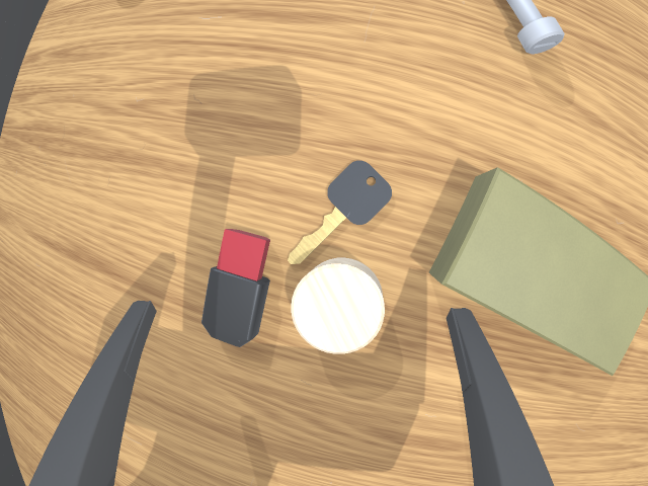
Question: From the camera, how far is the block seen at (x=543, y=270)?
A: 2.8 centimeters
B: 10.5 centimeters
C: 5.4 centimeters
Answer: B: 10.5 centimeters

Question: Give an estimate of the distance between the key seen at (x=347, y=205) and point (x=524, y=330).
A: 18.1 centimeters
B: 10.2 centimeters
Answer: B: 10.2 centimeters

Question: Depth reading at the key seen at (x=347, y=205)?
A: 5.9 centimeters
B: 9.0 centimeters
C: 13.9 centimeters
Answer: C: 13.9 centimeters

Question: What's the range from the camera to point (x=187, y=374)?
A: 27.7 centimeters
B: 16.0 centimeters
Answer: B: 16.0 centimeters

Question: Check if the cylinder seen at (x=338, y=306) is closer to camera than point (x=285, y=145).
A: Yes
B: No
Answer: A: Yes

